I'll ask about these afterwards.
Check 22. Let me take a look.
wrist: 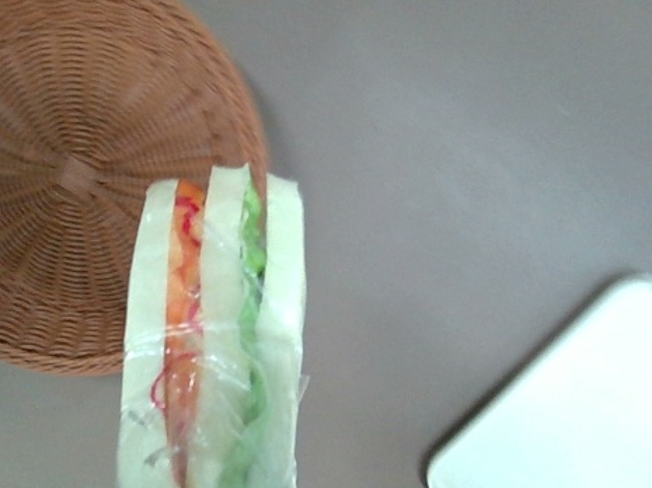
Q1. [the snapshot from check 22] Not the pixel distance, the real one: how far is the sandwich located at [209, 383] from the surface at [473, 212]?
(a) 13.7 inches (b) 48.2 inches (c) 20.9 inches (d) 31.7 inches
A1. a

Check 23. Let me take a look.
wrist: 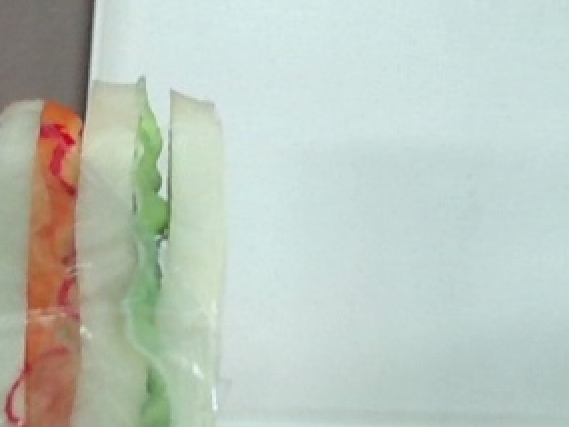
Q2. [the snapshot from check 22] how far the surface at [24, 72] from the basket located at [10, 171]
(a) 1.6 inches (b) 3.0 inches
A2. b

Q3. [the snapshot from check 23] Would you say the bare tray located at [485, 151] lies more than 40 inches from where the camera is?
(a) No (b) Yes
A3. a

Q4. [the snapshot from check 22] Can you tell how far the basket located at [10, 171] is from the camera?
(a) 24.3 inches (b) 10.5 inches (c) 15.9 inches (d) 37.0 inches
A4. c

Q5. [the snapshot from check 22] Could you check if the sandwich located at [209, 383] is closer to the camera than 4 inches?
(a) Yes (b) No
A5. b

